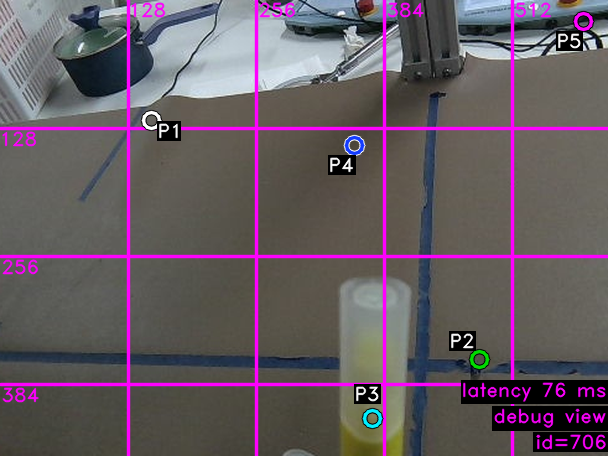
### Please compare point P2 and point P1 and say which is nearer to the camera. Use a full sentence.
Of point P2 and point P1, the camera is closer to point P2.

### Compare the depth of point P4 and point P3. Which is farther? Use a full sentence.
Of point P4 and point P3, the more remote from the camera is point P4.

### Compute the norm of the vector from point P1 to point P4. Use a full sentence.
Between point P1 and point P4, the distance is 30.8cm.

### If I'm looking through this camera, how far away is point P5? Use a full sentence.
The depth at point P5 is 83.5cm.

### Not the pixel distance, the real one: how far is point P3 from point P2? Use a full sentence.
The real-world distance between point P3 and point P2 is approximately 27.2cm.

